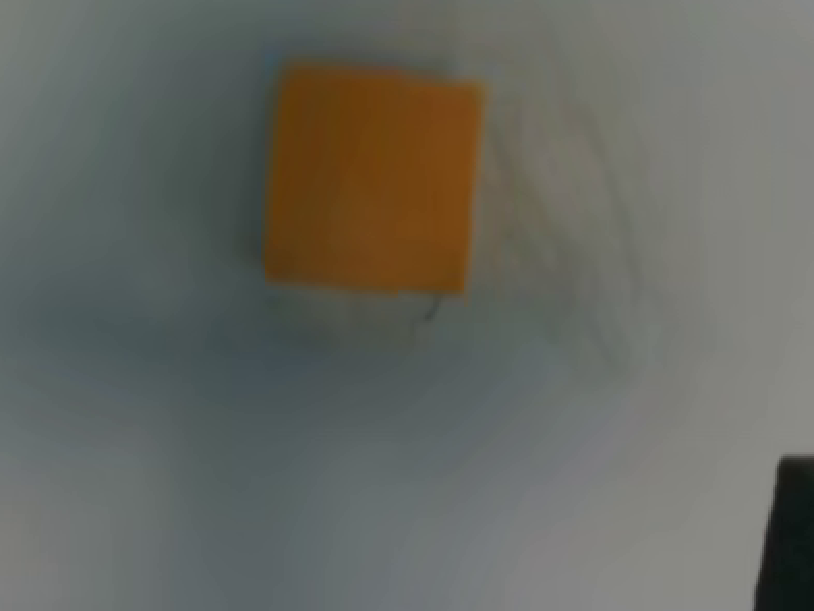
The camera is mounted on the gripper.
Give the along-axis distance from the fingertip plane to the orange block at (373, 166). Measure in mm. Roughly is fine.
Along the gripper's pointing direction, the orange block at (373, 166) lies ahead of the fingertips by 114mm.
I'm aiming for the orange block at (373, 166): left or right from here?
To reach the orange block at (373, 166), the hand has to go right.
